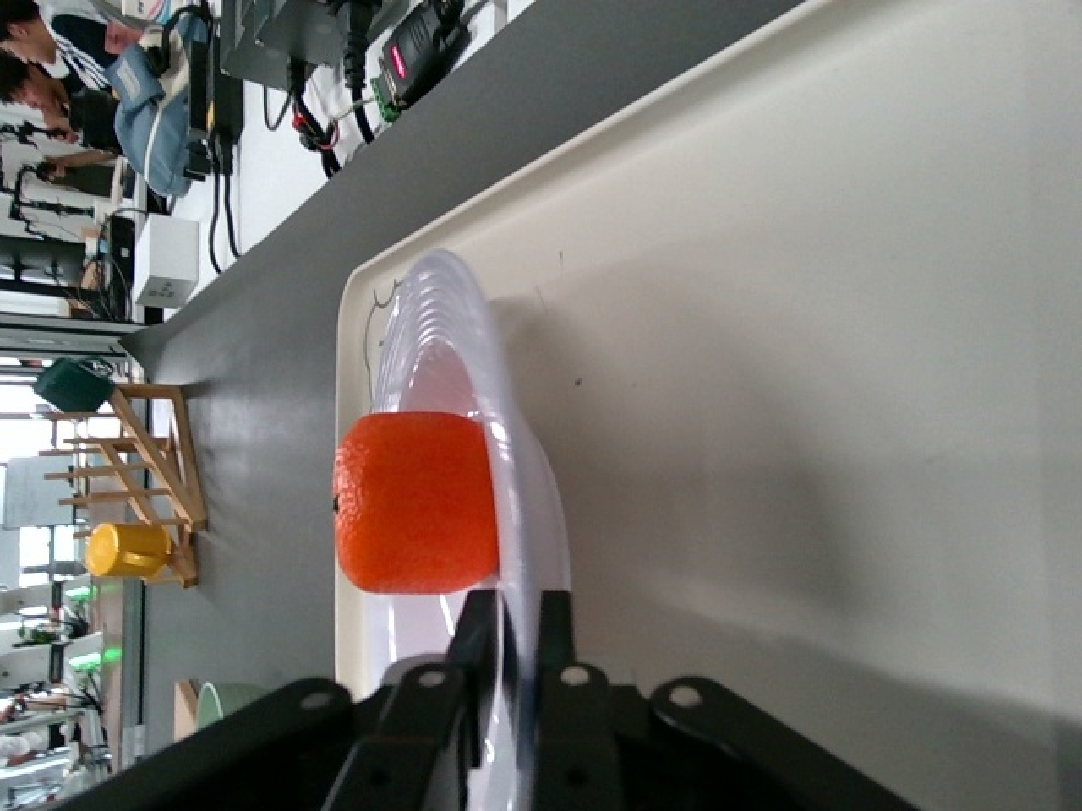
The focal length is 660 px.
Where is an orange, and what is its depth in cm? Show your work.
Position in the image: (418, 504)
Opposite edges: (412, 411), (419, 593)
Span in the image = √((419 - 412)² + (593 - 411)²) = 182 px
Actual span ≈ 5.8 cm
Depth = focal length · actual span / span in the image = 660 · 5.8 / 182 = 21.0 cm
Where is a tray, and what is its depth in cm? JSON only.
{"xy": [812, 337], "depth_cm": 16.5}
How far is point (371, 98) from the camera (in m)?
0.403
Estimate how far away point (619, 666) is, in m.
0.214
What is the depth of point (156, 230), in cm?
94.9
